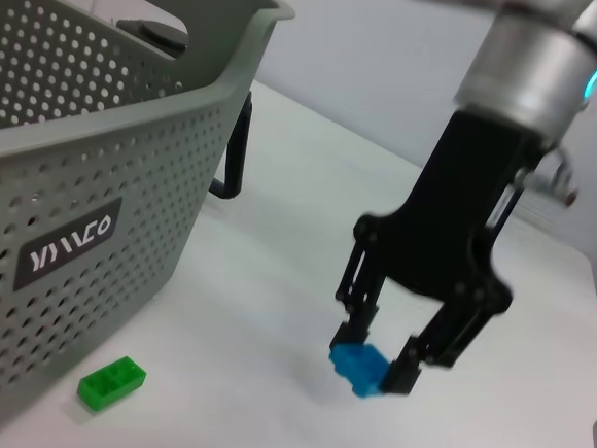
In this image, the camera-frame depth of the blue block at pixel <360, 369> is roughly 13.8 inches.
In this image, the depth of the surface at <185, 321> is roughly 15.6 inches.
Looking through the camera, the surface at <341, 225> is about 24.6 inches away.
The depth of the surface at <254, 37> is 11.9 inches.
